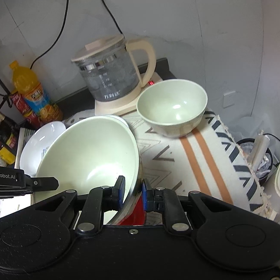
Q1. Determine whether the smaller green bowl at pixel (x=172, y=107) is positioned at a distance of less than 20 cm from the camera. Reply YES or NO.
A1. NO

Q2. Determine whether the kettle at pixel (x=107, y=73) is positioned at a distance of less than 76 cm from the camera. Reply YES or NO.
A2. YES

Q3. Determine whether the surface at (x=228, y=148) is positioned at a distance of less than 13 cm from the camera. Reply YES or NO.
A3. NO

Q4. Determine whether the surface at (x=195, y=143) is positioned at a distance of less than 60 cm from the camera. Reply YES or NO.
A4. YES

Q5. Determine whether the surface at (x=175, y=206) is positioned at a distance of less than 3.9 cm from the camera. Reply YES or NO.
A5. NO

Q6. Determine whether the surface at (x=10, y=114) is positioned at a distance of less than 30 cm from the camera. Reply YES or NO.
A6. NO

